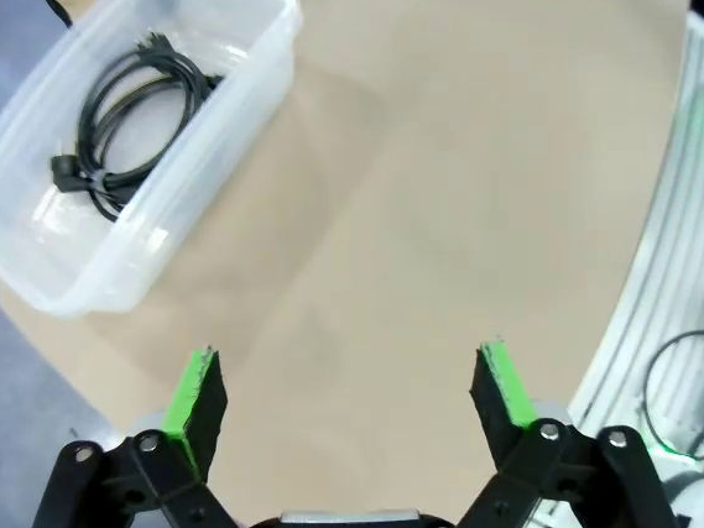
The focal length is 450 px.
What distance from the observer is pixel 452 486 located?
33.7 cm

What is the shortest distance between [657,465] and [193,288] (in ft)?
1.761

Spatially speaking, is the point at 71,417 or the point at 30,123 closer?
the point at 30,123

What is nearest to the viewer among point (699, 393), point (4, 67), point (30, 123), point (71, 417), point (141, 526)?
point (30, 123)

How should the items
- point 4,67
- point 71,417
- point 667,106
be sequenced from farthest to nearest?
point 4,67
point 71,417
point 667,106

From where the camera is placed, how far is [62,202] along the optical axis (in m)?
0.395

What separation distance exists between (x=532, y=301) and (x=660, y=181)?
38.4cm

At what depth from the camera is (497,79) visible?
43.2 centimetres

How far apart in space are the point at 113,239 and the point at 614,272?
0.427 meters

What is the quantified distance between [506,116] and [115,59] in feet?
1.332

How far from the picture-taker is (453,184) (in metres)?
0.403

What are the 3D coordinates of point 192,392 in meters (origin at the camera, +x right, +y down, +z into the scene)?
(-0.044, 0.035, 0.115)

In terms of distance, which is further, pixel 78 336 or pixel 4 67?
pixel 4 67

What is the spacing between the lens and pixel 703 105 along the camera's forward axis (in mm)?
588

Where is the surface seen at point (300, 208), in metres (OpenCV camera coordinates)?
(-0.047, -0.051, 0.402)

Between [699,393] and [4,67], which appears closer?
[699,393]

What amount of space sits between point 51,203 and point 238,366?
0.873 ft

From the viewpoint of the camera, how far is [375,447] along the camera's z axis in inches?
13.72

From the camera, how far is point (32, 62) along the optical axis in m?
1.617

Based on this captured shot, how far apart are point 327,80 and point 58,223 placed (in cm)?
31.4

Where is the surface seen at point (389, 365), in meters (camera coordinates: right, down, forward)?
(0.031, 0.084, 0.365)

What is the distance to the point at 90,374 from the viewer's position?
36.9 centimetres

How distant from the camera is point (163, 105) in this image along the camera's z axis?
419 mm
